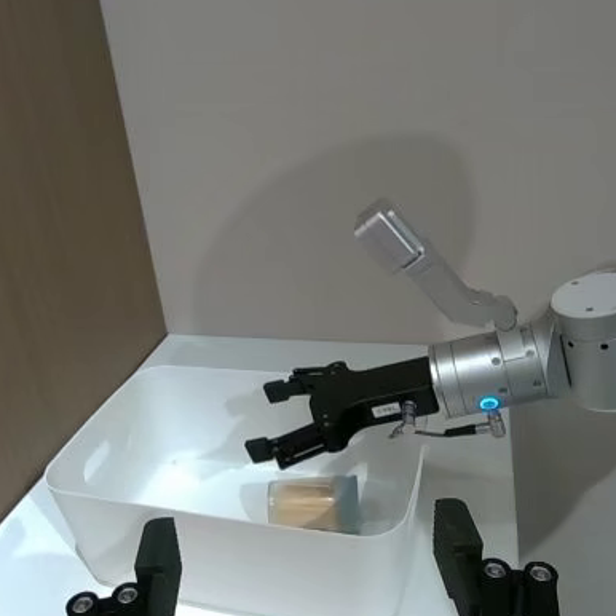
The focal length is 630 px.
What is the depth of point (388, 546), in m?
0.432
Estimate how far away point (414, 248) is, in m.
0.410
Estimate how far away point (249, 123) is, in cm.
78.6
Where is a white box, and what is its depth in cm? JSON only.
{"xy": [158, 452], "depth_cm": 67.9}
